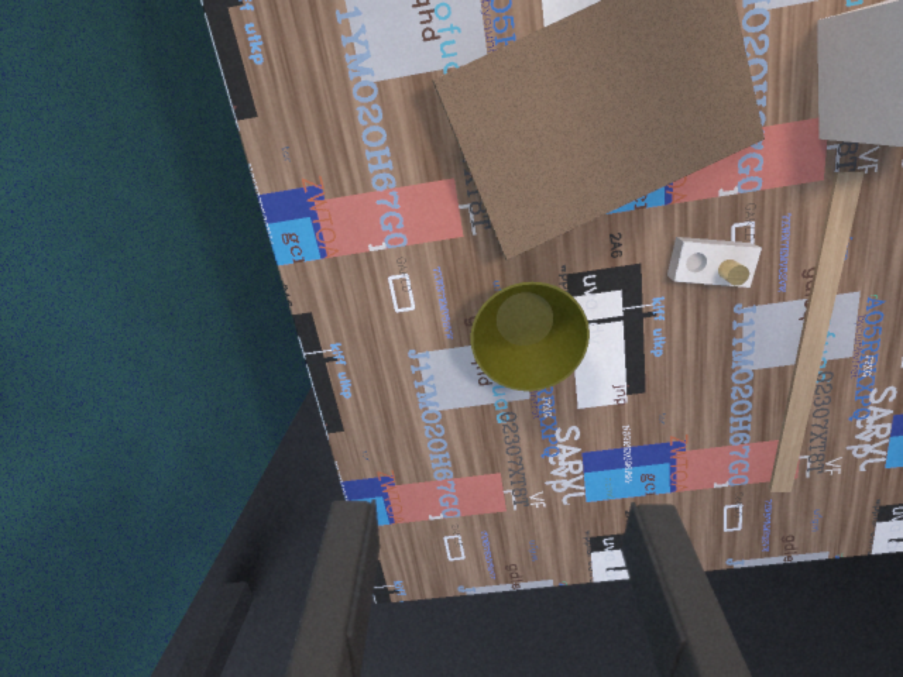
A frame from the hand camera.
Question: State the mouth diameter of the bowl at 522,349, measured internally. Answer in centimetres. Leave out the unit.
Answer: 8.8

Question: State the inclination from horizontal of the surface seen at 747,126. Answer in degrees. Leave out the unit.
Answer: 11

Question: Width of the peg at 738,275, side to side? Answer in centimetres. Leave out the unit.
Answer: 1.6

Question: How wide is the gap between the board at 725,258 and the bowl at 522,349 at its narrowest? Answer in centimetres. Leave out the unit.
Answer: 8.1

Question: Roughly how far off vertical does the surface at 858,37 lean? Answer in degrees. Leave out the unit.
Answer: 0

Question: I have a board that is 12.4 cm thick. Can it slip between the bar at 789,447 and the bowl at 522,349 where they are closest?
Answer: yes

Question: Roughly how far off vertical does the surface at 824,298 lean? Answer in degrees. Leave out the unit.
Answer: 90

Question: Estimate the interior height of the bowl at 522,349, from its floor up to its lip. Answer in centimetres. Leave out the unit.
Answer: 4.2

